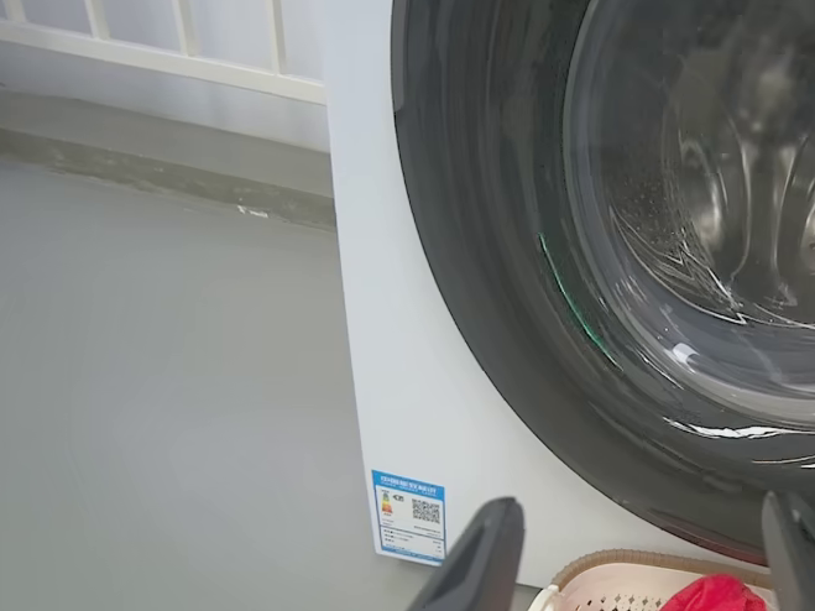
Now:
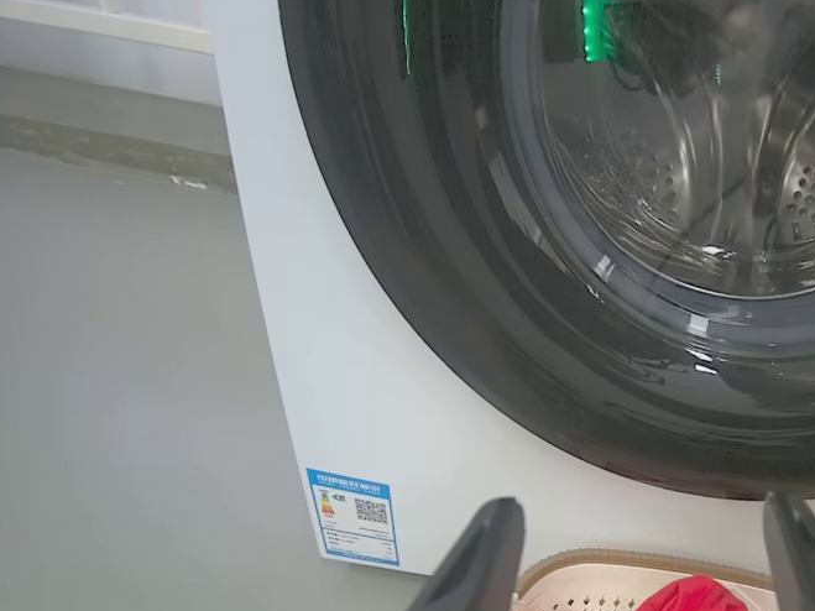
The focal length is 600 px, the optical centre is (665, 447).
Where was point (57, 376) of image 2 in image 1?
[138, 384]
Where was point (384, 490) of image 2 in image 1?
[439, 491]
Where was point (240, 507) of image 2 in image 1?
[302, 506]
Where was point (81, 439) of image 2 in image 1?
[160, 441]
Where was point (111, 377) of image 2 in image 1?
[187, 386]
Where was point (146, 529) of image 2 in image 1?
[219, 523]
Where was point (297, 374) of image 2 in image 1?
[369, 384]
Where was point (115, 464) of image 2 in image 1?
[191, 464]
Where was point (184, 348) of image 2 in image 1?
[251, 362]
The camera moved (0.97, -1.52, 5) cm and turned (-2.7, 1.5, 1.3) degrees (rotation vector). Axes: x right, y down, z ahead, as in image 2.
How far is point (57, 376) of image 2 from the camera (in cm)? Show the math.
Same point in image 1: (138, 384)
Lens distortion: too large to triangulate
Depth ~ 57.9 cm
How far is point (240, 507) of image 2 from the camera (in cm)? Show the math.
Same point in image 1: (302, 506)
Lens distortion: too large to triangulate
Depth ~ 54.8 cm
